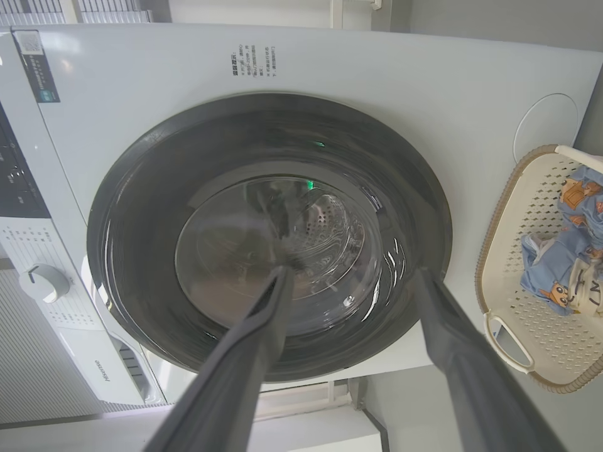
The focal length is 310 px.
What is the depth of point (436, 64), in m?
0.363
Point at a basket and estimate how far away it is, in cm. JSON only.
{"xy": [573, 347], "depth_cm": 45.6}
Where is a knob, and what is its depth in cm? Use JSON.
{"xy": [43, 281], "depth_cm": 39.8}
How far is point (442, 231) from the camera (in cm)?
43.2
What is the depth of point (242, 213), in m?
0.433
